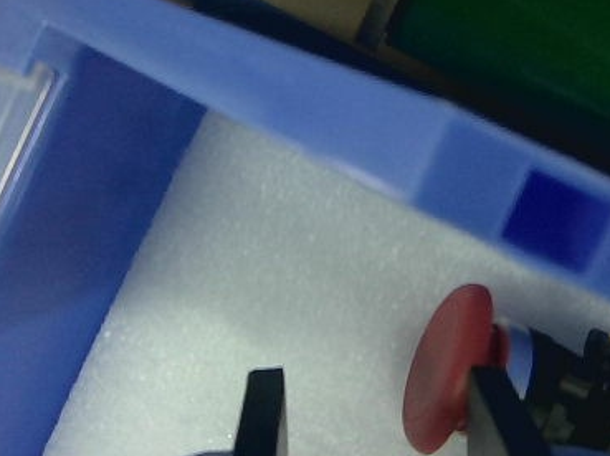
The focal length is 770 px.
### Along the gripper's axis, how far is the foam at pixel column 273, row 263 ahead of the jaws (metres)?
Approx. 0.037 metres

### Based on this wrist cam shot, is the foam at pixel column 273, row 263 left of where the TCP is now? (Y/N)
Y

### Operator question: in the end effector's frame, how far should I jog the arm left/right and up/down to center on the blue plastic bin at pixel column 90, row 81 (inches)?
Left: 2.4 inches, then up: 2.7 inches

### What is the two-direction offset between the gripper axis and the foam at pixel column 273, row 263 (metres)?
Left: 0.024 metres, then up: 0.023 metres

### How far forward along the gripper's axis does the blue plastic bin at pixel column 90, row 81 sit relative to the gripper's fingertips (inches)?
Approx. 0.3 inches

